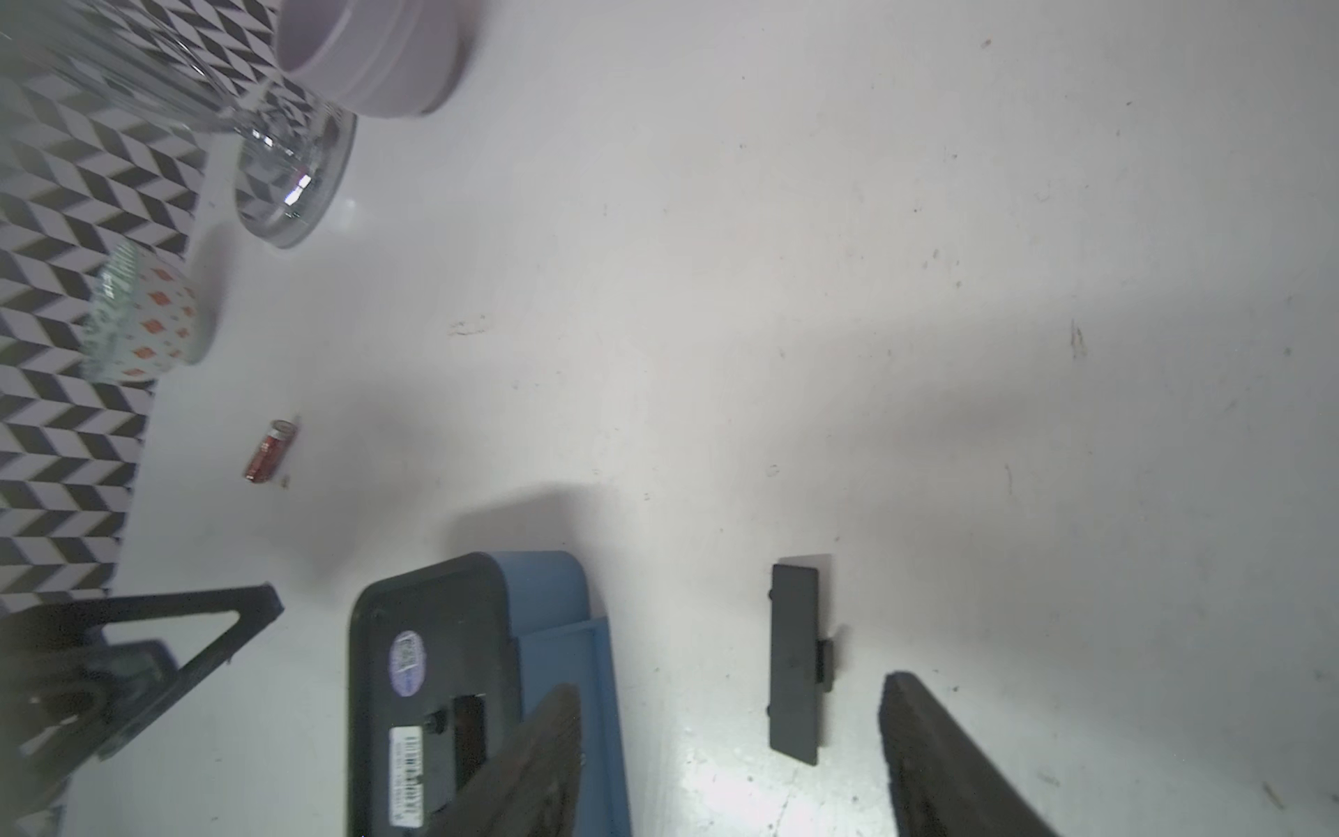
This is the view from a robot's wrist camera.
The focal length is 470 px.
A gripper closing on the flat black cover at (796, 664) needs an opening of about 19 mm.
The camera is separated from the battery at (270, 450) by 315 mm.
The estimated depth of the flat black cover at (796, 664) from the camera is 148 mm.
